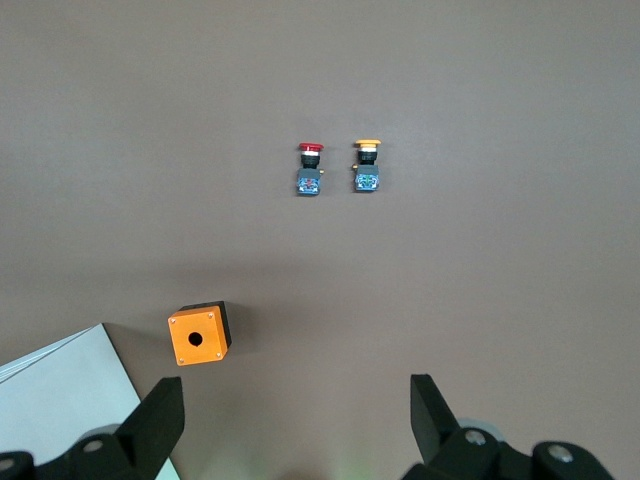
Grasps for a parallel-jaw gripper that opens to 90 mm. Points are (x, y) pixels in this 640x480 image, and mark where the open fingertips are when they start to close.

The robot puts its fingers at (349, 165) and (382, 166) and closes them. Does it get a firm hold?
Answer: Yes

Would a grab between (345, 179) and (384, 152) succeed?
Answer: Yes

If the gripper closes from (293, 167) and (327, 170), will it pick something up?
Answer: Yes

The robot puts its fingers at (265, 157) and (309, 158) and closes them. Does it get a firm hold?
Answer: No

